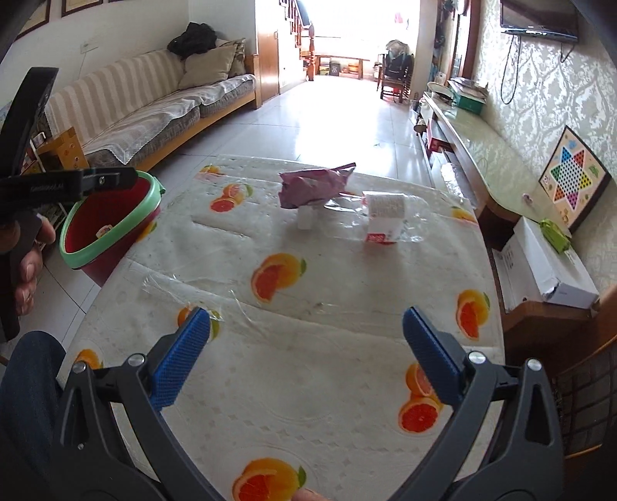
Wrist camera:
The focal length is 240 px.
### Who is nearer to the camera, the spot at (288,399) or the spot at (452,301)?
The spot at (288,399) is nearer.

### Who is nearer to the camera, the spot at (264,113) or the spot at (345,65)?
The spot at (264,113) is nearer.

### Who is nearer to the camera, the spot at (277,374) or the spot at (127,105)?
The spot at (277,374) is nearer.

### What's the depth of the spot at (358,95) in this frame? [cm]
It's 258.3 cm away.

### how far between the spot at (127,105) and the spot at (345,65)
[cm]
Just about 409.8 cm.

